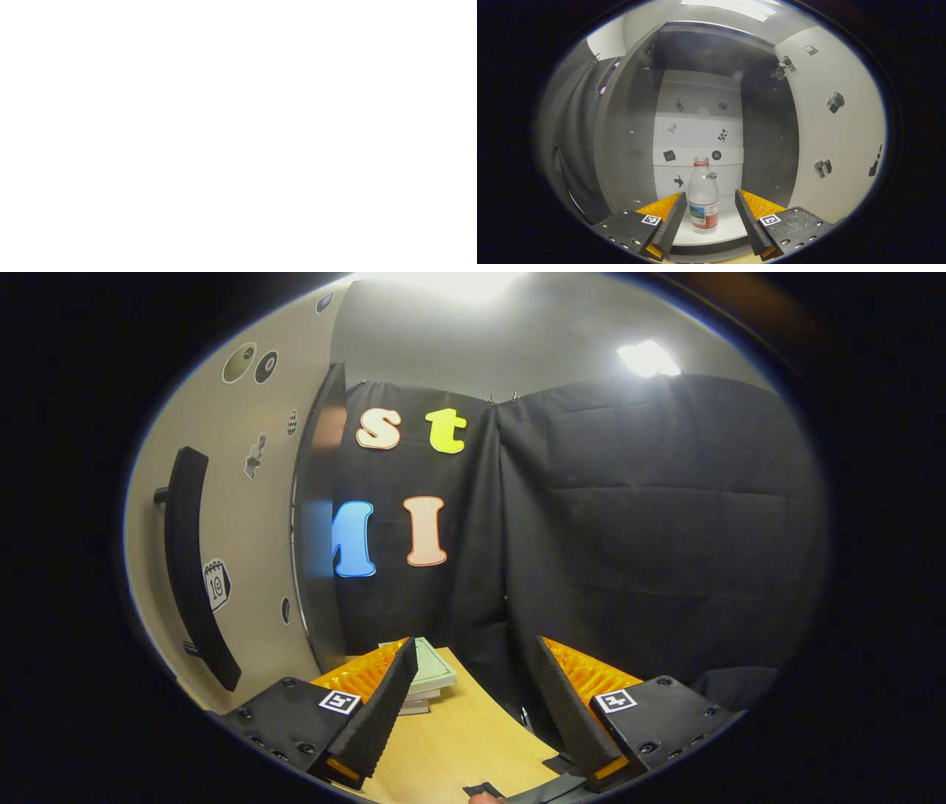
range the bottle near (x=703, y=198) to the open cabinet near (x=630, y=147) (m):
0.174
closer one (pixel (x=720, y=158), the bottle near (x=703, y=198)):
bottle near (x=703, y=198)
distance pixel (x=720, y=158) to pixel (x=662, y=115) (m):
0.282
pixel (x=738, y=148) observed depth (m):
0.461
